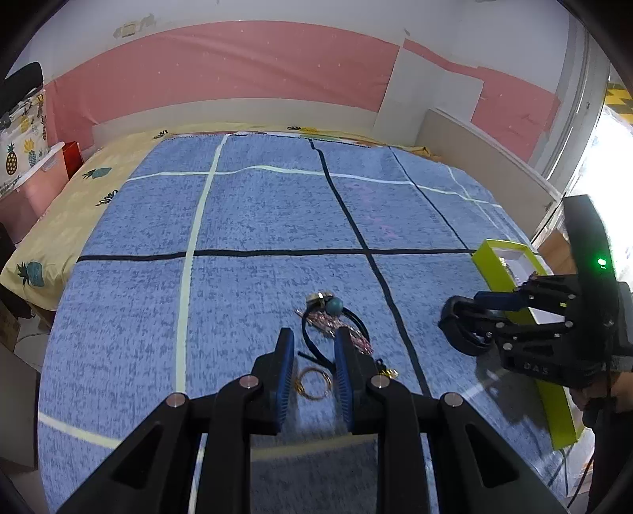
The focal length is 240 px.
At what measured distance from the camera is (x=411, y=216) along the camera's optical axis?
297mm

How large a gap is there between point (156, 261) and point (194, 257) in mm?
36

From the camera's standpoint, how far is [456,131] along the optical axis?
95.1 centimetres

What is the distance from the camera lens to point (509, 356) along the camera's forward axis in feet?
0.40

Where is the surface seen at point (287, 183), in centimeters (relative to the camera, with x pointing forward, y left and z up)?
(28.9, 3.2, 11.0)

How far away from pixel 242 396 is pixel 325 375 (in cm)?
8.6

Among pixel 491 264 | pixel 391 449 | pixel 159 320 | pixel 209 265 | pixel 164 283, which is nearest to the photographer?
pixel 391 449

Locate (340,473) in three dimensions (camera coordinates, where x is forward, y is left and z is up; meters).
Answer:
(0.103, -0.016, -0.115)

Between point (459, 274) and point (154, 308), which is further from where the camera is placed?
point (459, 274)

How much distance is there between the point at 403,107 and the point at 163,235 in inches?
58.12

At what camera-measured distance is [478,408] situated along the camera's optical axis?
136mm

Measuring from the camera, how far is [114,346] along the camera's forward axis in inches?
4.79

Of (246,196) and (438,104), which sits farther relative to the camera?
(438,104)

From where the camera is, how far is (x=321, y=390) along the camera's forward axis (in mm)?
137

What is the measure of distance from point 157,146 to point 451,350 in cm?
51.3

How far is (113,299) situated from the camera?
0.14 meters

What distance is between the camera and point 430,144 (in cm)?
117.5

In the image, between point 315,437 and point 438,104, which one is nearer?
point 315,437

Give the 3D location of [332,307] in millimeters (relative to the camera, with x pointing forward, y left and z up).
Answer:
(169, -14, -25)

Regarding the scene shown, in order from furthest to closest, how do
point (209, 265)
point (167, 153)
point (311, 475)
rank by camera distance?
point (167, 153) > point (209, 265) > point (311, 475)

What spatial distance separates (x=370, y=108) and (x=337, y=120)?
0.21 metres

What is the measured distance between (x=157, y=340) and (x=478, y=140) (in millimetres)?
1308

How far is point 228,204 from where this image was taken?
24.2cm
